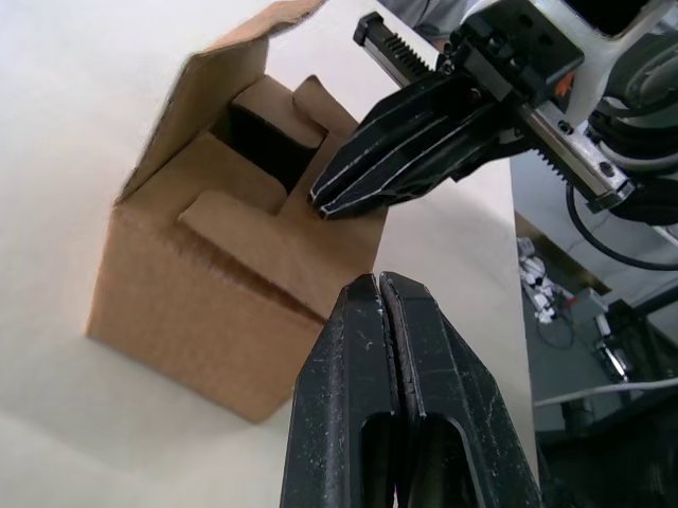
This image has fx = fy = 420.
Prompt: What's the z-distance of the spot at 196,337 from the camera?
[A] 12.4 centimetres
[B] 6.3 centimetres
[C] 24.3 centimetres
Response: [A] 12.4 centimetres

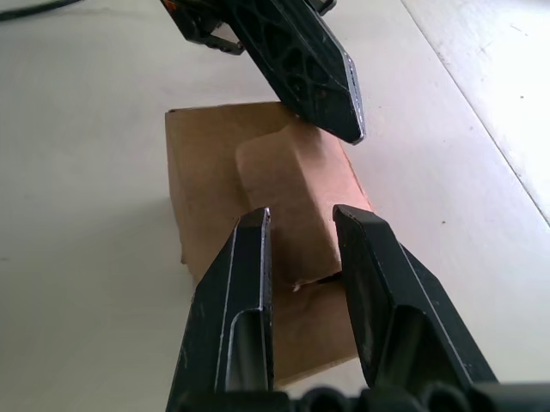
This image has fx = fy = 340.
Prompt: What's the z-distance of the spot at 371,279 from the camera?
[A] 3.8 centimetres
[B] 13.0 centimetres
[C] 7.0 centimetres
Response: [C] 7.0 centimetres

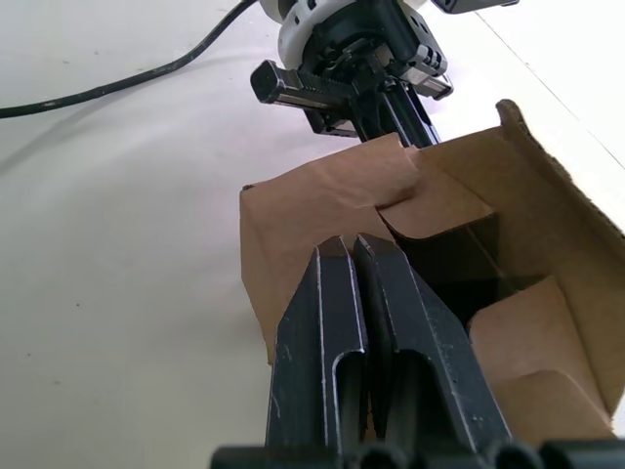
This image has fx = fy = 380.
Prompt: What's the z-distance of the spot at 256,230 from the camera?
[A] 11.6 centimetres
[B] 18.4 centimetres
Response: [A] 11.6 centimetres

